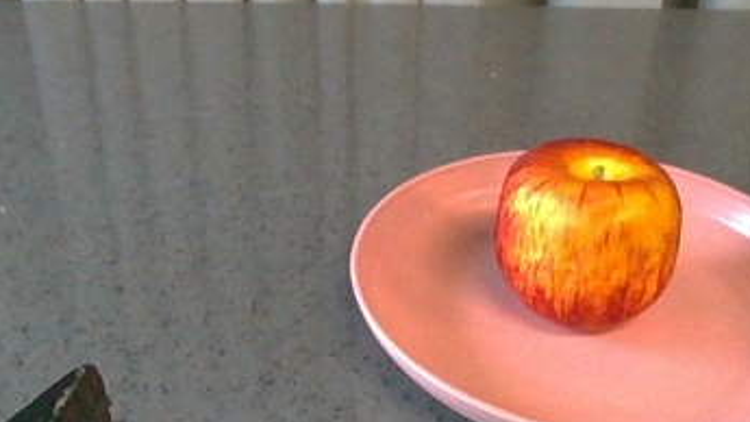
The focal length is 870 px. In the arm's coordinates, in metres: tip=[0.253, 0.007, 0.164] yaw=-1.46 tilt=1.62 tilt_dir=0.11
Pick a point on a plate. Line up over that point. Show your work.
Plate: at (744, 346)
Going straight down, the gripper lands: below the picture
Offset right in the picture ≈ 0.136 m
Offset up in the picture ≈ 0.187 m
Picture right, in the arm's axes = (cos(yaw), sin(yaw)) = (cos(-1.46), sin(-1.46)) = (0.111, -0.994)
Picture up, in the arm's axes = (-sin(yaw), cos(yaw)) = (0.994, 0.111)
Move = offset right · picture right + offset up · picture up = 0.136 · (0.111, -0.994) + 0.187 · (0.994, 0.111) = (0.201, -0.114) m
New position = tip + move = (0.253, 0.007) + (0.201, -0.114) = (0.454, -0.107) m
Length of the move = √(0.201² + (-0.114)²) = 0.231 m
Already lined up (within 0.02 m)? 0.231 ≥ 0.02, so no
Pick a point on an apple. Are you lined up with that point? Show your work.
Apple: at (590, 209)
Going straight down, the gripper lands: below the picture
Offset right in the picture ≈ 0.069 m
Offset up in the picture ≈ 0.193 m
Picture right, in the arm's axes = (cos(yaw), sin(yaw)) = (cos(-1.46), sin(-1.46)) = (0.111, -0.994)
Picture up, in the arm's axes = (-sin(yaw), cos(yaw)) = (0.994, 0.111)
Move = offset right · picture right + offset up · picture up = 0.069 · (0.111, -0.994) + 0.193 · (0.994, 0.111) = (0.200, -0.047) m
New position = tip + move = (0.253, 0.007) + (0.200, -0.047) = (0.453, -0.040) m
Length of the move = √(0.200² + (-0.047)²) = 0.205 m
Lined up (within 0.02 m)? 0.205 ≥ 0.02, so no
